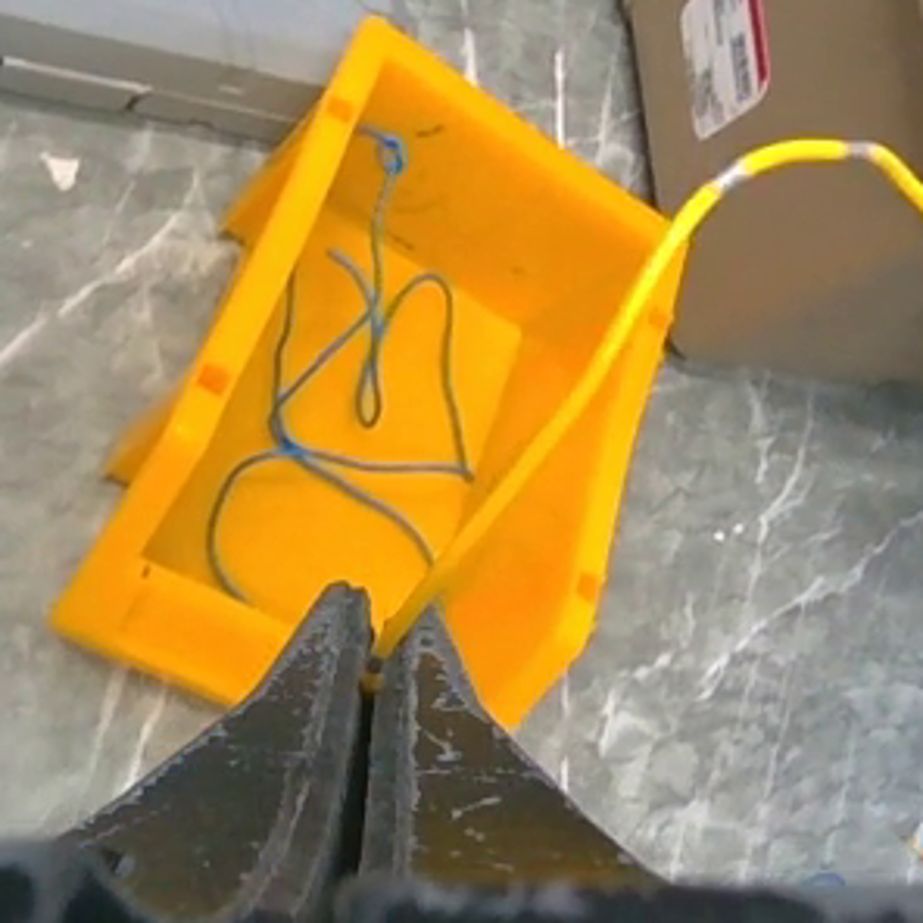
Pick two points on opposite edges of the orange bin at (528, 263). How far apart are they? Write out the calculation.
Physical size ≈ 12.1 cm
Edge pixels: (211, 324), (616, 519)
Size in the image = √((616 − 211)² + (519 − 324)²) = 449 px
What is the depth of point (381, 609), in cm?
40.7
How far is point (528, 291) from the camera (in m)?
0.446
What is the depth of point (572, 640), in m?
0.351
